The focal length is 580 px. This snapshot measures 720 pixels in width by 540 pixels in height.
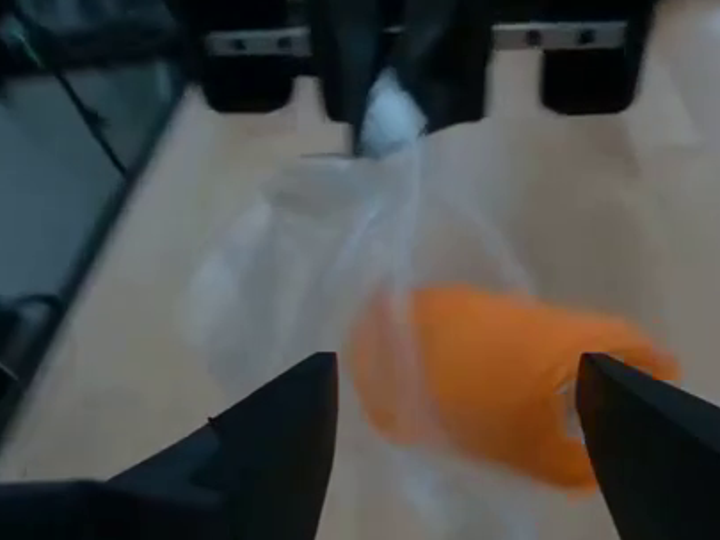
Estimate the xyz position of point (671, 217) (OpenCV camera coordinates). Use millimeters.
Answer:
(190, -32, 338)

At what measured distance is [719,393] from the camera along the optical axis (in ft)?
0.848

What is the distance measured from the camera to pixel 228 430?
0.241 feet

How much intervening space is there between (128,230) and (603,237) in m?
0.339

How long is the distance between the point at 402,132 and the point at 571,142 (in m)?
0.268

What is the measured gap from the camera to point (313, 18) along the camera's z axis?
0.219m

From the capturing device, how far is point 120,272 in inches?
16.33

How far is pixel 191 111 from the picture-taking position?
554 mm

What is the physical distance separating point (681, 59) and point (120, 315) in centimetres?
46.5

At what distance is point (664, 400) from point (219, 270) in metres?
0.339

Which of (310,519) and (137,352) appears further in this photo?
(137,352)

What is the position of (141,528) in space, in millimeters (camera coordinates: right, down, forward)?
(-16, 19, 43)

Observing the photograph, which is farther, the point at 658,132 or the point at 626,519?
the point at 658,132

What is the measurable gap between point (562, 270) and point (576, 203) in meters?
0.060

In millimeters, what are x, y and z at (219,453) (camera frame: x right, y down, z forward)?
(-16, 21, 67)

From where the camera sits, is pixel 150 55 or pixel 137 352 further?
pixel 150 55

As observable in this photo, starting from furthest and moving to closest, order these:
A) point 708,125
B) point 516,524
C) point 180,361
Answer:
point 708,125 → point 180,361 → point 516,524

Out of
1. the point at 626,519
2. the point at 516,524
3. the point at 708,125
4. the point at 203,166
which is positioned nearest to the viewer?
the point at 626,519

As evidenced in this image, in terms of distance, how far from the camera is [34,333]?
1.232 ft

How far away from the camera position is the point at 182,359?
0.346m

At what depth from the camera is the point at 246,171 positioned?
466mm

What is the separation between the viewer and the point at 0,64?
2.189 ft

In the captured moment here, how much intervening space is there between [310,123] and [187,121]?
12.6 cm
